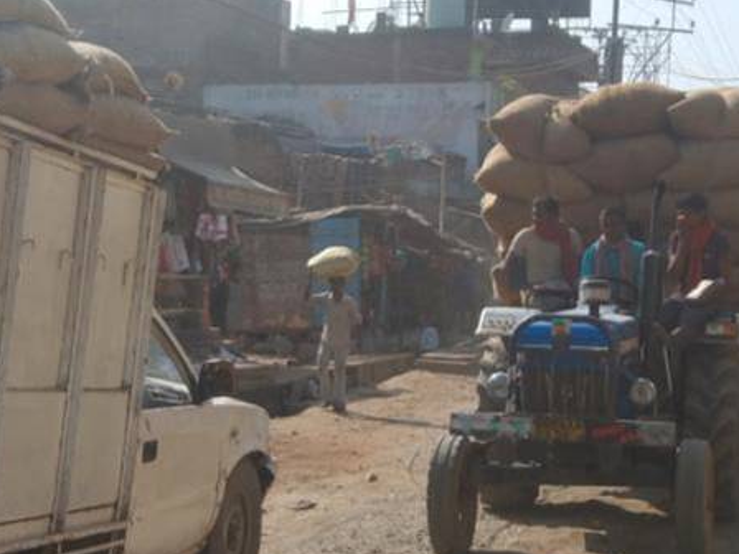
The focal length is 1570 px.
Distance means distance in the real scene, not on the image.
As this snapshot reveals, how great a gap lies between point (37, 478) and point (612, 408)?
466 centimetres

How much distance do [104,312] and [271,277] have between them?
63.9 ft

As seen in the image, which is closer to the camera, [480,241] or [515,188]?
[515,188]

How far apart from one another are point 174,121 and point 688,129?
1526cm

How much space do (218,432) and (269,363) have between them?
11.6 metres

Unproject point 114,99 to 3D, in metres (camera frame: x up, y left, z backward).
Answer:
(0.82, 1.17, -7.18)

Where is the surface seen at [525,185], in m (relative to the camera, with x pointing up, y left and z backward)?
(0.75, -1.27, -12.79)

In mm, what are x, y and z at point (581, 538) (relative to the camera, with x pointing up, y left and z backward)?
(-1776, -1441, -10667)

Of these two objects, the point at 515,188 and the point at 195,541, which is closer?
the point at 195,541

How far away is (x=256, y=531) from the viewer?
863cm

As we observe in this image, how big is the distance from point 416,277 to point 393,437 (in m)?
14.1

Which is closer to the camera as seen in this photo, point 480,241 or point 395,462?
point 395,462

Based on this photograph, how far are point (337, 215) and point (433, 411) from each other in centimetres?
875

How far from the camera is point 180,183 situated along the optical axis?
79.5 ft

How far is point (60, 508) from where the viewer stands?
20.6 feet

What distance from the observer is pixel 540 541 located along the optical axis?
418 inches

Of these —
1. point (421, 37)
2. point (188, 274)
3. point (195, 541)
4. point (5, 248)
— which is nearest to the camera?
point (5, 248)

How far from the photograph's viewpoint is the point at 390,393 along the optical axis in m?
20.2

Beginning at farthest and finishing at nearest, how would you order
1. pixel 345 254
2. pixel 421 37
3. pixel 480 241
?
pixel 421 37 > pixel 480 241 > pixel 345 254

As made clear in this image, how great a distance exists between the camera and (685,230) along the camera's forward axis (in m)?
11.0

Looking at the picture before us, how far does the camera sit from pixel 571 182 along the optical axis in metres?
12.6

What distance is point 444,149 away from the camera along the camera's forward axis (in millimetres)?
42920

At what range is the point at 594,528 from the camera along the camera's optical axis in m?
11.0
